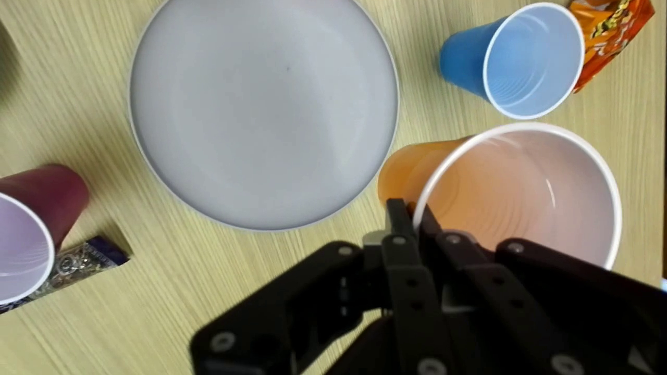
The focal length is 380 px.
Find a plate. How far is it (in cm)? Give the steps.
Pixel: (264, 81)
Opposite edges: (130, 115), (397, 115)
Size in pixels = 397 - 130 = 267 px
Real size ~ 27.0 cm
Distance from the camera = focal length * real size / size in pixels = 380 * 27.0 / 267 = 38.4 cm
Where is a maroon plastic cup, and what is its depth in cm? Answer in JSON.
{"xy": [42, 191], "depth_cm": 29.9}
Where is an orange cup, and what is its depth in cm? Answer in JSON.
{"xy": [515, 181], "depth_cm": 20.2}
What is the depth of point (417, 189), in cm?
16.2
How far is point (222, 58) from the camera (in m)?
0.369
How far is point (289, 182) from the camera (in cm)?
42.3
